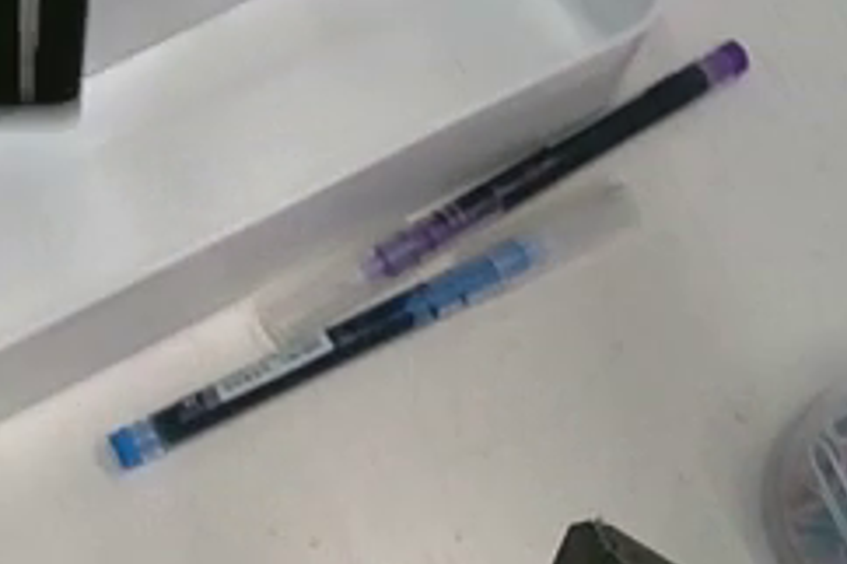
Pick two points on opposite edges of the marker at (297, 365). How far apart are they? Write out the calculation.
Physical size ≈ 14.1 cm
Endpoints: (113, 456), (622, 206)
Apparent size = sqrt((622 - 113)^2 + (456 - 206)^2) = 567 px
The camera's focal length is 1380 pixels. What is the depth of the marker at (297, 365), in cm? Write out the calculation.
Distance = focal length * physical size / apparent size = 1380 * 14.1 / 567 = 34.3 cm
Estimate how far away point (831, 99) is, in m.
0.35
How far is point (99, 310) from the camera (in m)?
0.30
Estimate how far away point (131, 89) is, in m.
0.35
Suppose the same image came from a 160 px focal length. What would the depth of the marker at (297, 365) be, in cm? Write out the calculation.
Distance = focal length * physical size / apparent size = 160 * 14.1 / 567 = 4.0 cm
